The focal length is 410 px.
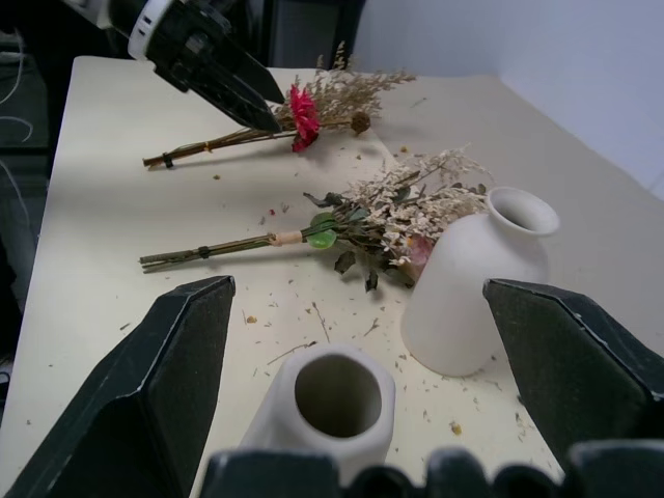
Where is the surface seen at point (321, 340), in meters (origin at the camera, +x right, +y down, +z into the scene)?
(-0.006, 0.074, 0.323)

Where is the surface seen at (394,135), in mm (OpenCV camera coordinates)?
(98, -166, 611)

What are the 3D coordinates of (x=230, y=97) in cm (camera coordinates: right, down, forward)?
(-7.3, -11.3, 30.7)

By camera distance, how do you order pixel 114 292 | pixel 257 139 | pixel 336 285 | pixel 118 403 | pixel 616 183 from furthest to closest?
pixel 616 183 → pixel 257 139 → pixel 336 285 → pixel 114 292 → pixel 118 403

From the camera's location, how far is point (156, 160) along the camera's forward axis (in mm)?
436

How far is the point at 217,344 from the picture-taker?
0.297 ft

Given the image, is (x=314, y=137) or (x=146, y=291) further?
(x=314, y=137)

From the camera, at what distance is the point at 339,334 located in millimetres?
331

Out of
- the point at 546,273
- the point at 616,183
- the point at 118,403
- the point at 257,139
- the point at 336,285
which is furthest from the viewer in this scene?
the point at 616,183

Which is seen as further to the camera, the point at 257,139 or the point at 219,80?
the point at 257,139

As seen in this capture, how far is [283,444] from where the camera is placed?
0.425ft

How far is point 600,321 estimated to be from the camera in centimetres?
7.1

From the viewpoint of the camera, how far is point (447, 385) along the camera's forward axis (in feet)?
1.03

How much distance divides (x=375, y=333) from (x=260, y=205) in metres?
0.18

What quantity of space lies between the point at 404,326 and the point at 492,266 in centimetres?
10.6

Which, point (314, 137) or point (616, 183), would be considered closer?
point (314, 137)

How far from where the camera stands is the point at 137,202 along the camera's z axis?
39.7 centimetres

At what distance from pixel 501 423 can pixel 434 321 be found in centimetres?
9.3

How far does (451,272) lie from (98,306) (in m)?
0.26

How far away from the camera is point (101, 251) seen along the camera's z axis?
0.34m

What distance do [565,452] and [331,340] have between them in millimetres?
257

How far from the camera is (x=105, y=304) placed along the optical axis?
309mm
